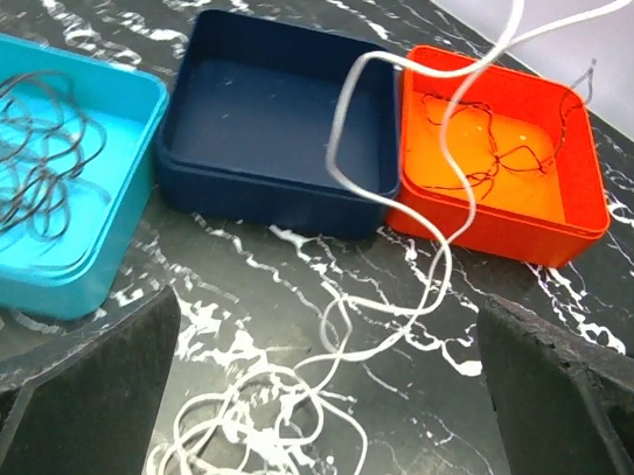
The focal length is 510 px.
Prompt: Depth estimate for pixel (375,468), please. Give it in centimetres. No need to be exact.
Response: around 33 cm

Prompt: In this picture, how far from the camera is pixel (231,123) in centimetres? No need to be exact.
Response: around 46 cm

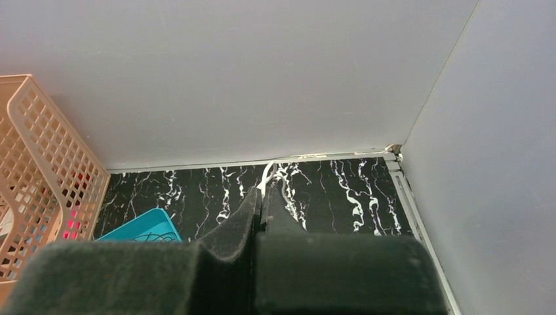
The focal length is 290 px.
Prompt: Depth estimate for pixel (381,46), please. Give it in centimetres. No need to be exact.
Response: around 50 cm

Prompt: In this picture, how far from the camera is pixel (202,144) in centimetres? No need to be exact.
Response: around 65 cm

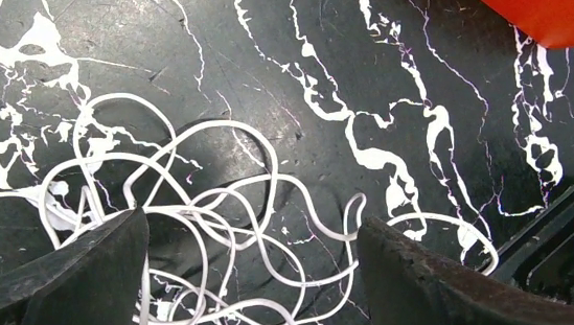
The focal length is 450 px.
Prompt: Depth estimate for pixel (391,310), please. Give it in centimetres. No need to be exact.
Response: around 12 cm

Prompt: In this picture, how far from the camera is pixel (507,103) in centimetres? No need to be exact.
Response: around 29 cm

